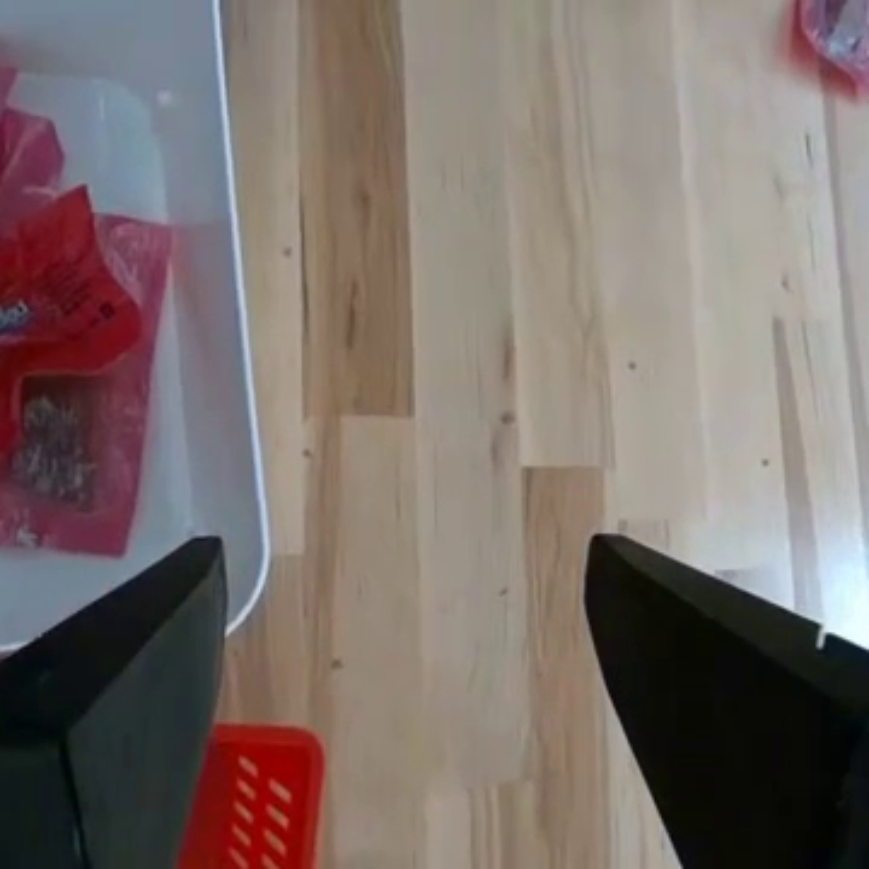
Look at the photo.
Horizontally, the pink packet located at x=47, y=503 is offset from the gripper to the left.
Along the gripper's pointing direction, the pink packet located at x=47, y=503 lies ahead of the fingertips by 12.2 cm.
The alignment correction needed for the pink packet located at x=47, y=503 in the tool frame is 10.3 cm left and 4.9 cm down.
